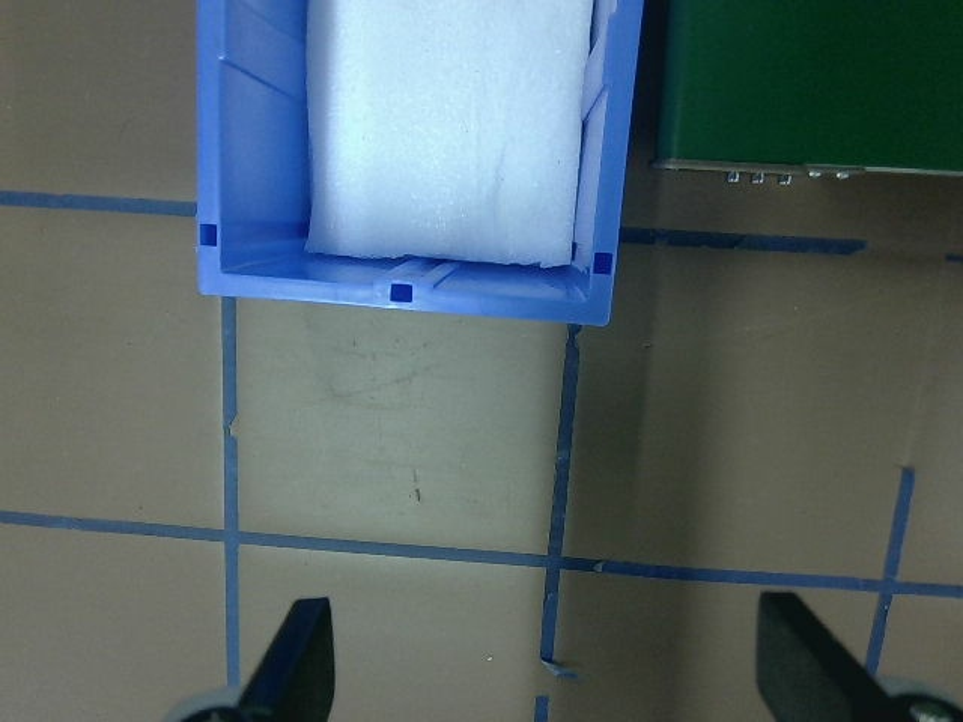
In this picture, the blue bin seen at (252,104) is left of the gripper or right?
left
Project the fingertip-to-blue bin seen at (252,104) vector onto the approach axis: how long is it? [cm]
21.5
